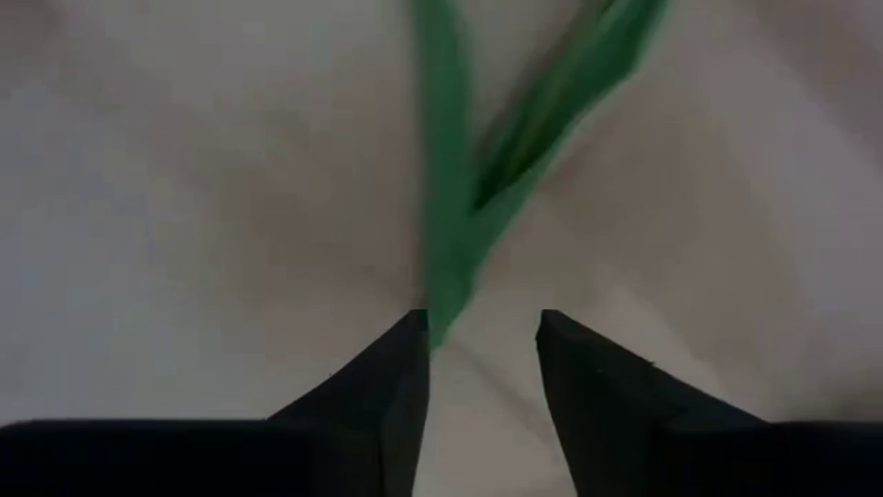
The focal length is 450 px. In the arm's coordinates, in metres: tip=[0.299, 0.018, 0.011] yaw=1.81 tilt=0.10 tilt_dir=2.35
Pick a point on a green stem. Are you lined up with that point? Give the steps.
Green stem: pixel (446, 207)
Where the gripper would land: (476, 291)
Error right in the image ≈ -0.009 m
Error up in the image ≈ 0.025 m
Image right, in the arm's axes = (cos(yaw), sin(yaw)) = (cos(1.81), sin(1.81)) = (-0.237, 0.972)
Image up, in the arm's axes = (-sin(yaw), cos(yaw)) = (-0.972, -0.237)
Move = error right × image right + error up × image up = -0.009 × (-0.237, 0.972) + 0.025 × (-0.972, -0.237) = (-0.022, -0.015) m
Goal = tip + move = (0.299, 0.018) + (-0.022, -0.015) = (0.277, 0.003) m
Distance to move = √((-0.022)² + (-0.015)²) = 0.027 m
Lined up (within 0.02 m)? 0.027 ≥ 0.02, so no
